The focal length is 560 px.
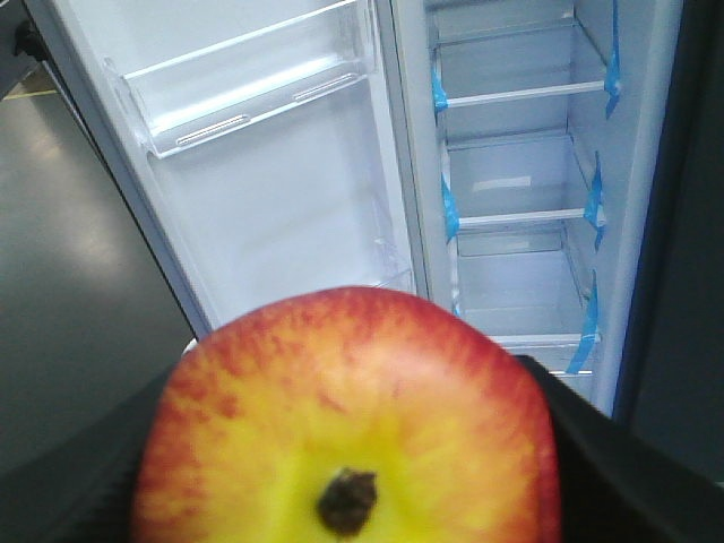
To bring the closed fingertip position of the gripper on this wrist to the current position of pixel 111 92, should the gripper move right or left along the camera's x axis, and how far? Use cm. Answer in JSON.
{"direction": "left", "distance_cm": 23.5}

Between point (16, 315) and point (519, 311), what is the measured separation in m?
1.942

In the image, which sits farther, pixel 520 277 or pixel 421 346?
pixel 520 277

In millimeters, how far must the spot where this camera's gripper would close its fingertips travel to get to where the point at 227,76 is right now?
557

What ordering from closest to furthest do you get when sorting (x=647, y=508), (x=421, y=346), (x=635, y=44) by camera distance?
1. (x=647, y=508)
2. (x=421, y=346)
3. (x=635, y=44)

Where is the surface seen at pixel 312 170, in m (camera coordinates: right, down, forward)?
(-0.064, -0.112, 0.732)

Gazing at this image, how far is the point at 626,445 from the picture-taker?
0.082 metres

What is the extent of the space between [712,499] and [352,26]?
632 mm

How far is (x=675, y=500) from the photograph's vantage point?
67 millimetres

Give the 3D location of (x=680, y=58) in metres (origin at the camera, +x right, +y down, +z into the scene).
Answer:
(0.411, -0.254, 0.720)

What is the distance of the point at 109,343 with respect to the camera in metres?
1.960

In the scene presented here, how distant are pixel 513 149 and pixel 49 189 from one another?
8.916 feet

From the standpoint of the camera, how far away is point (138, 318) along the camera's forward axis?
2.034 metres

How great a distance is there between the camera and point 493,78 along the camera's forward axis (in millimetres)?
1213

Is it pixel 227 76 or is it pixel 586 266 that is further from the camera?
pixel 586 266

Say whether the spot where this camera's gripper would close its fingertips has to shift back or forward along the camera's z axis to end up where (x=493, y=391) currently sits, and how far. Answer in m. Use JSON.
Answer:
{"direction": "back", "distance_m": 0.036}

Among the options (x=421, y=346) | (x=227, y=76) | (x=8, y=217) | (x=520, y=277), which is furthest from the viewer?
(x=8, y=217)

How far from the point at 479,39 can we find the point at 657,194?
0.530 m

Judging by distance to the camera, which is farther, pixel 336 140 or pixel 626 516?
pixel 336 140

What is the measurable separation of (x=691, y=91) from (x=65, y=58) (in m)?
0.729

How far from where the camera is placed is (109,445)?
0.081m

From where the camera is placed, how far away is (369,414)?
0.258 ft

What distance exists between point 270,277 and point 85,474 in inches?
28.02

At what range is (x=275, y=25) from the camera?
23.70 inches

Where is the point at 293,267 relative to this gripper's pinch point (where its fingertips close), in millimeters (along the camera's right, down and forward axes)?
(-96, -12, 670)

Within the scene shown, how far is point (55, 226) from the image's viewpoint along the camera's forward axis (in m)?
2.713

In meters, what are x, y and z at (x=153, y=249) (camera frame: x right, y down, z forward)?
(-0.247, -0.006, 0.664)
